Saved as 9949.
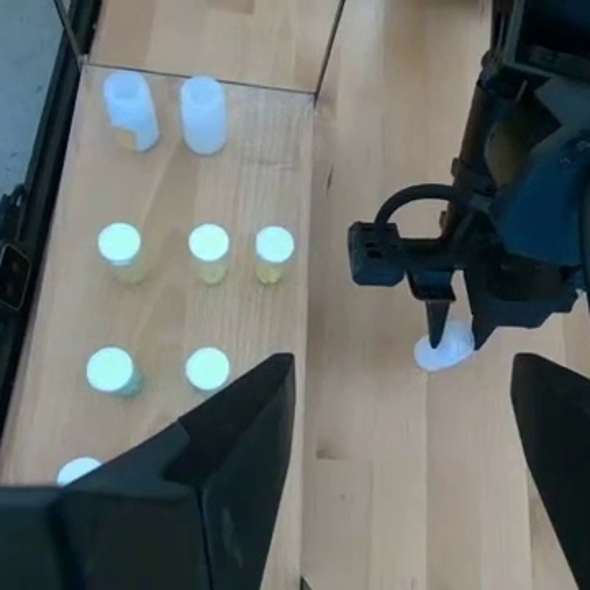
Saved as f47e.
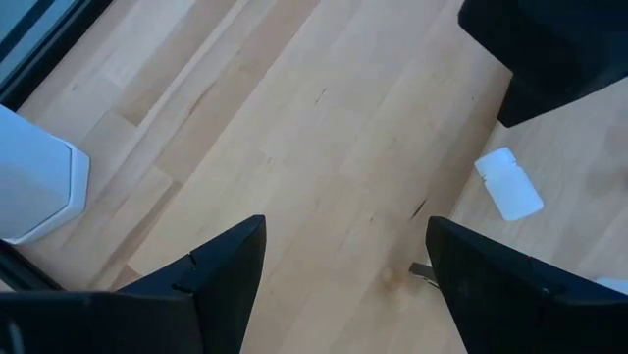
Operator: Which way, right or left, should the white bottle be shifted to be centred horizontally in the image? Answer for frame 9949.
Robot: right
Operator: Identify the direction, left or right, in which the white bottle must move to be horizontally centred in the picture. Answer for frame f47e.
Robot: left
